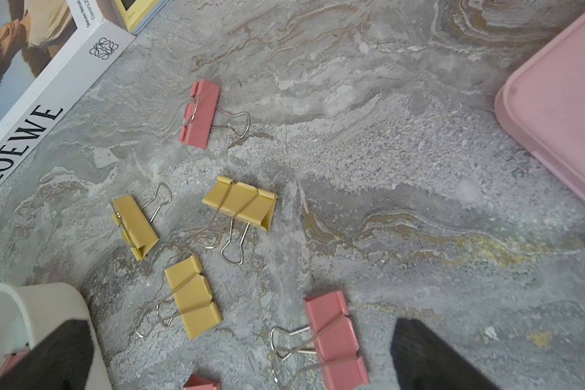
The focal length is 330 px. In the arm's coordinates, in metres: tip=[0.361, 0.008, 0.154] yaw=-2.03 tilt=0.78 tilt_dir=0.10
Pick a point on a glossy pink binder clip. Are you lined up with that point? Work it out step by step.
Glossy pink binder clip: at (330, 344)
Spot straight below the gripper: (348, 266)
Error right in the image ≈ -0.009 m
Error up in the image ≈ -0.042 m
Image right, in the arm's axes = (cos(yaw), sin(yaw)) = (cos(-2.03), sin(-2.03)) = (-0.443, -0.896)
Image up, in the arm's axes = (-sin(yaw), cos(yaw)) = (0.896, -0.443)
Move = error right × image right + error up × image up = -0.009 × (-0.443, -0.896) + (-0.042) × (0.896, -0.443) = (-0.034, 0.027) m
Target = tip + move = (0.361, 0.008) + (-0.034, 0.027) = (0.327, 0.035) m
Distance to move = √((-0.034)² + 0.027²) = 0.043 m
Lined up (within 0.02 m)? 0.043 ≥ 0.02, so no
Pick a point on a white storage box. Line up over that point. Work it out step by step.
White storage box: at (40, 41)
Spot straight below the gripper: (348, 266)
Error right in the image ≈ -0.287 m
Error up in the image ≈ 0.192 m
Image right, in the arm's axes = (cos(yaw), sin(yaw)) = (cos(-2.03), sin(-2.03)) = (-0.443, -0.896)
Image up, in the arm's axes = (-sin(yaw), cos(yaw)) = (0.896, -0.443)
Move = error right × image right + error up × image up = -0.287 × (-0.443, -0.896) + 0.192 × (0.896, -0.443) = (0.299, 0.172) m
Target = tip + move = (0.361, 0.008) + (0.299, 0.172) = (0.660, 0.180) m
Distance to move = √(0.299² + 0.172²) = 0.345 m
Already lined up (within 0.02 m)? 0.345 ≥ 0.02, so no
